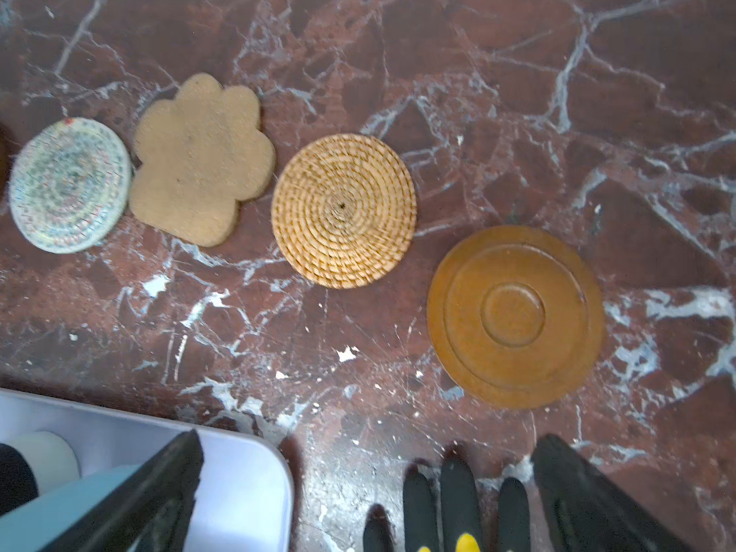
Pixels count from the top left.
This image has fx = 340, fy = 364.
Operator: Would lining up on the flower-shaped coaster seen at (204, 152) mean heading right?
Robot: No.
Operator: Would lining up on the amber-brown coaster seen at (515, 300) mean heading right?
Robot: Yes.
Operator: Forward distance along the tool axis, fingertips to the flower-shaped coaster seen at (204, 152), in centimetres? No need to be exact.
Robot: About 21 cm.
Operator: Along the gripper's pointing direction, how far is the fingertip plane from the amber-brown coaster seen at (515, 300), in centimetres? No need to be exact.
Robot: About 12 cm.
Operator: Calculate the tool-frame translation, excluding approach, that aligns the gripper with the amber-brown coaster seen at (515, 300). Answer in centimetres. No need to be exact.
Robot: Right 10 cm, down 4 cm.
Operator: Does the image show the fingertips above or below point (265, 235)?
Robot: Below.
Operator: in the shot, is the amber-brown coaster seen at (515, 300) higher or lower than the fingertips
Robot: Higher.
